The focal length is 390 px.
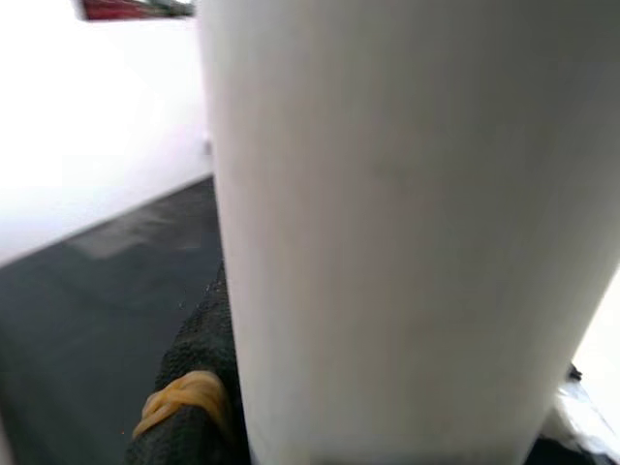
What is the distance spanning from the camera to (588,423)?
6.7cm

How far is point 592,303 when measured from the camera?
0.059 metres

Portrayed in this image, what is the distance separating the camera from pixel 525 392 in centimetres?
6.3

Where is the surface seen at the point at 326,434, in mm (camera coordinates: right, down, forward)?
(2, 33, 62)

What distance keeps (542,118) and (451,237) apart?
0.053 feet

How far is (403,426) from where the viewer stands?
6.1cm

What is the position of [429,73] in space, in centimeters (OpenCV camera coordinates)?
(1.2, -1.6, 4.0)

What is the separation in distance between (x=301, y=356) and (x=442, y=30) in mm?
45

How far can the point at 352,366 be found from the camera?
0.056 m

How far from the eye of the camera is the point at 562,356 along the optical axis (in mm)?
62

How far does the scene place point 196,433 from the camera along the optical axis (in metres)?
0.058

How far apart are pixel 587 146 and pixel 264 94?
0.124ft

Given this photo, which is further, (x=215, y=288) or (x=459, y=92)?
(x=215, y=288)

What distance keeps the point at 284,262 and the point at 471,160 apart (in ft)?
0.087

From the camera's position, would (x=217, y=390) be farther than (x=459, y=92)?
Yes

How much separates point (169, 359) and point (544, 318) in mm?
58

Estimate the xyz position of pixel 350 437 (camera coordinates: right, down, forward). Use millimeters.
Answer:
(6, 33, 62)

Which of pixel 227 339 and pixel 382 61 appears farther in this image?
pixel 227 339

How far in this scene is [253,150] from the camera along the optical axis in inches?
1.97

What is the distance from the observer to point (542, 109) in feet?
0.140
